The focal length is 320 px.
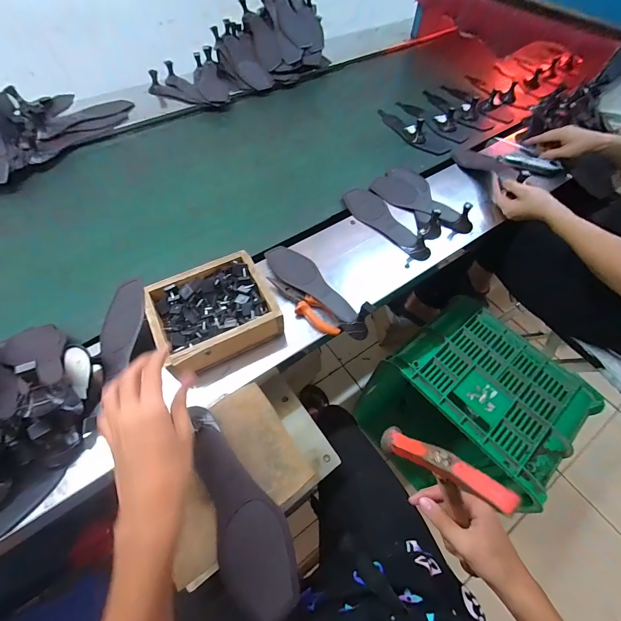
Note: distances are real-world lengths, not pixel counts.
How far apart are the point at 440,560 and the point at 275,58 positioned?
126.9cm

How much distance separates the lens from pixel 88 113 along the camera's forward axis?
0.815 meters

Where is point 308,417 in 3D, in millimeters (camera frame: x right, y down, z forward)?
(-5, 194, 575)

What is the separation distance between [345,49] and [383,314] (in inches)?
39.04

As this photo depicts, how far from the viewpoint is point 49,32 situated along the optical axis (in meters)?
1.237

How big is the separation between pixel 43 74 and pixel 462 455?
222.2 centimetres

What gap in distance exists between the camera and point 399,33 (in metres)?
1.196

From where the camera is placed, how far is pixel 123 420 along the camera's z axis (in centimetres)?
28.9

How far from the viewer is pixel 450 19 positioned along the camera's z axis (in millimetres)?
1069

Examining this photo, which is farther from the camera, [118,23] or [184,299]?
[118,23]

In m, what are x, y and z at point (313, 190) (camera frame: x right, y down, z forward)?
(0.008, -0.305, 0.807)

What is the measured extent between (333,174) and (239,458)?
2.242 feet

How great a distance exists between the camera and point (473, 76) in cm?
105.0

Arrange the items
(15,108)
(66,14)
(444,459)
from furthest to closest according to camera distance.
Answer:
1. (66,14)
2. (15,108)
3. (444,459)

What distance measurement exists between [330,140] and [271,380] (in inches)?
25.13

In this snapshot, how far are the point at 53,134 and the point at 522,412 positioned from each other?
125.8 cm

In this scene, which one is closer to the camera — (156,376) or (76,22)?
(156,376)

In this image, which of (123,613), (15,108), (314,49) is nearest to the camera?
(123,613)

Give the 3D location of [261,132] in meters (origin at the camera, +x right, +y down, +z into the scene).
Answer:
(-0.132, -0.483, 0.860)

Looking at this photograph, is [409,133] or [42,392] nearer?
[42,392]

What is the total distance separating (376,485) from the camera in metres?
0.592

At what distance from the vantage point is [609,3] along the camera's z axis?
0.762 meters

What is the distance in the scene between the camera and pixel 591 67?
0.823 metres
